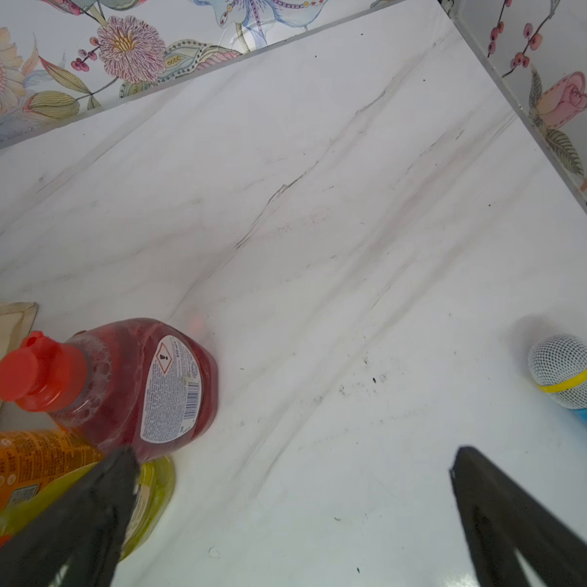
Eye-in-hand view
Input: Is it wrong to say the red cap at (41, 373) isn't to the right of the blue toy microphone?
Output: no
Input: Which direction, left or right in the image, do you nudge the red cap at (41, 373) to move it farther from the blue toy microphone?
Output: left
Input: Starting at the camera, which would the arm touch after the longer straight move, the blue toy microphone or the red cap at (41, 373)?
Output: the blue toy microphone
